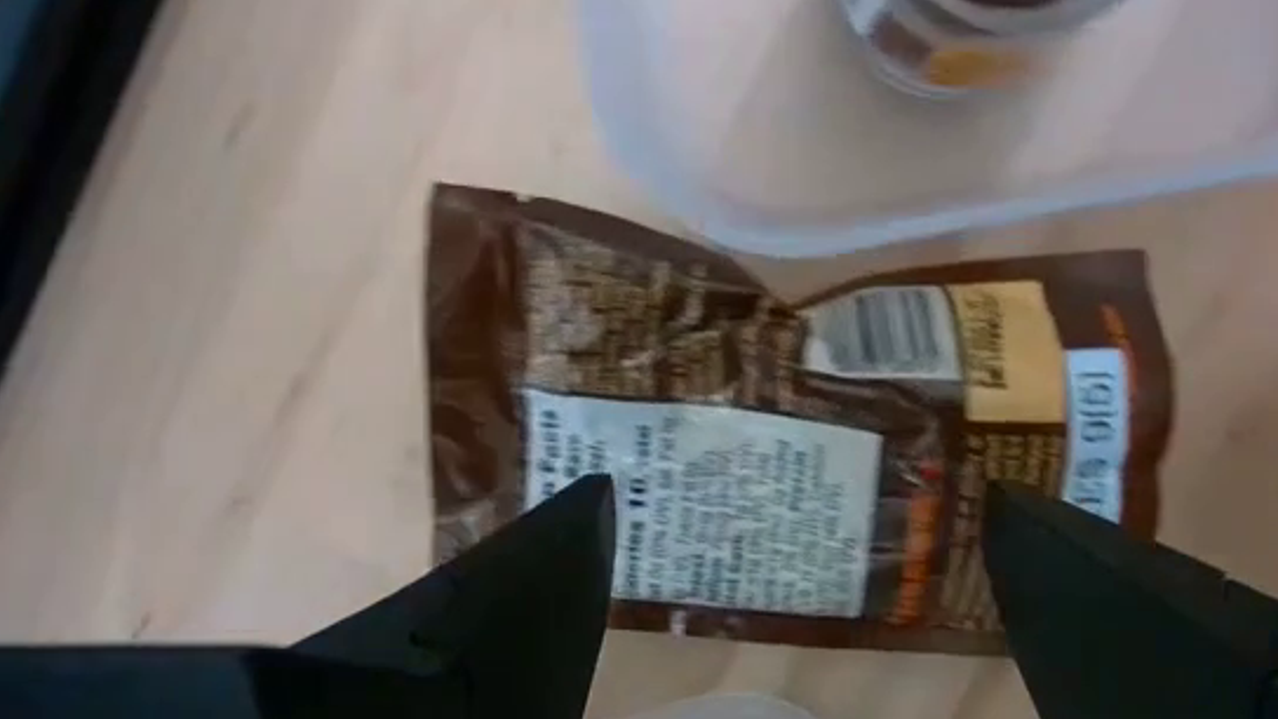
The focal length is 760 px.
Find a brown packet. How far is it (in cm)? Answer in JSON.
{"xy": [802, 461], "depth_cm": 12.6}
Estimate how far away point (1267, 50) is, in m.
0.13
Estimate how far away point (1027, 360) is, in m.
0.12
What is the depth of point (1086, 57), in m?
0.13
